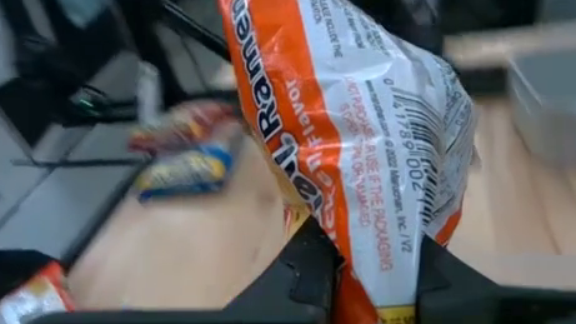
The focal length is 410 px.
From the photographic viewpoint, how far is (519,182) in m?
0.417

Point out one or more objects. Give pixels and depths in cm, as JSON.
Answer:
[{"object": "orange-and-white crinkly plastic ramen packet", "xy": [354, 123], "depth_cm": 8.1}]

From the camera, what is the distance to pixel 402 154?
0.079 meters

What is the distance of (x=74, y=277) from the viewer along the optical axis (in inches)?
18.81

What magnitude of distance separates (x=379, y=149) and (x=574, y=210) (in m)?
0.390

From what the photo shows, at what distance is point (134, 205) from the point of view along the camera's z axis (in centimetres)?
55.6

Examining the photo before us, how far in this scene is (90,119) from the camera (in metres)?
0.815

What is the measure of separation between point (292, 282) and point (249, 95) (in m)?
0.047

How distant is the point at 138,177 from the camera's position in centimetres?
60.2

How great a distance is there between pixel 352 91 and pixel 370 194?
0.073ft

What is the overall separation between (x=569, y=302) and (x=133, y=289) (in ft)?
1.523

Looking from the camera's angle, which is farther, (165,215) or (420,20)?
(165,215)

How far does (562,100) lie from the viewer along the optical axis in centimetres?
49.0

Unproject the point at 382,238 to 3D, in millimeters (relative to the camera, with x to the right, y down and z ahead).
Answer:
(17, 14, 72)

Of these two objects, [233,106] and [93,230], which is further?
[233,106]

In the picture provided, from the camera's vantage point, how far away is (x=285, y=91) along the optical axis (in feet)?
0.288

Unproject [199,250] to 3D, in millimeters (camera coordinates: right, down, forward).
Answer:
(-99, 99, 459)

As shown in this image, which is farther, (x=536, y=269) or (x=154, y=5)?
(x=154, y=5)
